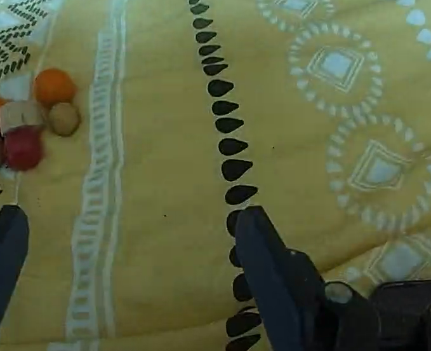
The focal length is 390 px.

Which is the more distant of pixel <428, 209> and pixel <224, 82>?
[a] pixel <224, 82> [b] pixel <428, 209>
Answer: [a]
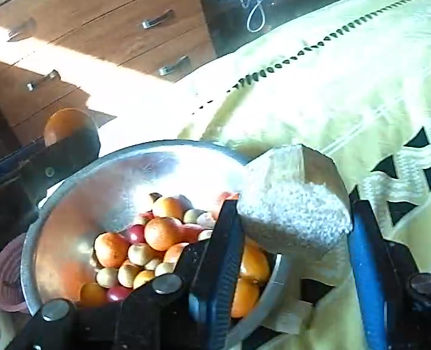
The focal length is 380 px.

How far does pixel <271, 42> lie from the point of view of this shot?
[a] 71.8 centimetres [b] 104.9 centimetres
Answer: [a]
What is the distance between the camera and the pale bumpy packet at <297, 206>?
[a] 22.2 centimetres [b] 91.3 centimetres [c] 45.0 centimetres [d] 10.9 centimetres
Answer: [d]
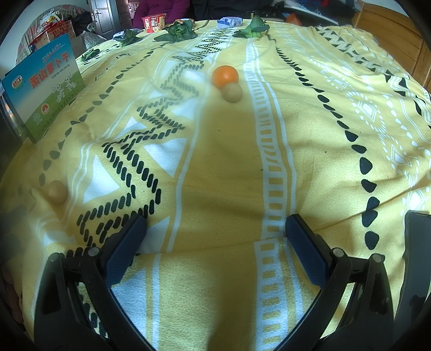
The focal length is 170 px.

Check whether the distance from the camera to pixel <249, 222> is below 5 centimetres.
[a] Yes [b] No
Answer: [b]
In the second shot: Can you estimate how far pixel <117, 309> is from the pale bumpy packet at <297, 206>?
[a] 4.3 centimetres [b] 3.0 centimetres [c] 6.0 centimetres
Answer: [c]
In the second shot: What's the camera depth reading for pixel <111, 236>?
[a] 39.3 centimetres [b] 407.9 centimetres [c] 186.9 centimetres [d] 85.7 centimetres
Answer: [a]
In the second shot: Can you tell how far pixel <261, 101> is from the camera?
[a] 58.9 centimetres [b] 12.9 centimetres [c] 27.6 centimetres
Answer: [a]
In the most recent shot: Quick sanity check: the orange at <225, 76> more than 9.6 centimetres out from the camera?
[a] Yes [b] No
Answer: [a]
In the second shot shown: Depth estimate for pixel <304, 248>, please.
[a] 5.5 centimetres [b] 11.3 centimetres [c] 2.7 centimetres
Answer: [b]
